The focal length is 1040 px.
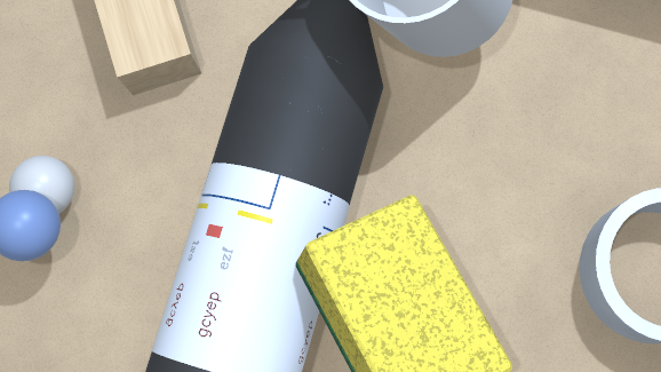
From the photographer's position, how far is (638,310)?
665 millimetres

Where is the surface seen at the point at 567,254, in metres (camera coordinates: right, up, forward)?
(0.153, -0.044, 0.672)

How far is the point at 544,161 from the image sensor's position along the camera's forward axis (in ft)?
2.238

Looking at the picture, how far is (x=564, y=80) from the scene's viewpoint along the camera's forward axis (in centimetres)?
69.1

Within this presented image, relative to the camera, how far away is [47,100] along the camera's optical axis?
699mm

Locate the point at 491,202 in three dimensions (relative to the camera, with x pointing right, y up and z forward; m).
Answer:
(0.105, -0.010, 0.679)

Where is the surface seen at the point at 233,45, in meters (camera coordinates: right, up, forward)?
(-0.065, 0.095, 0.701)

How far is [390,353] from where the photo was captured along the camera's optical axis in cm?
55.2

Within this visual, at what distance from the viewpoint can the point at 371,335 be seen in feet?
1.816

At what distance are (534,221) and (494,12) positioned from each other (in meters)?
0.151

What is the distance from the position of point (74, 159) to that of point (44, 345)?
0.395 ft

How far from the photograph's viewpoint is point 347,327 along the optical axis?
0.556m

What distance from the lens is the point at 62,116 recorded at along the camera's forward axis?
0.697m

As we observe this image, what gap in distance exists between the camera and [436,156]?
685 millimetres
